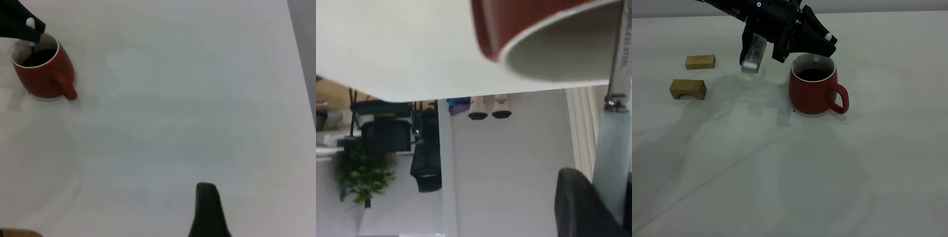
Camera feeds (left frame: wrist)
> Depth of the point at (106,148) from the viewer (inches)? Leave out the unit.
20.0
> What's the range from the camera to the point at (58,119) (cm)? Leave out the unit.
53.4
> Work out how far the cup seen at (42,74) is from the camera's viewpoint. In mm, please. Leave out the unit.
469
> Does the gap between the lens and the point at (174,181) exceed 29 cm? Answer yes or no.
yes
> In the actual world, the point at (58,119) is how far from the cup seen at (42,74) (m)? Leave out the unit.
0.095
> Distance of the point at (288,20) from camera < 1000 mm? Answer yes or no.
yes
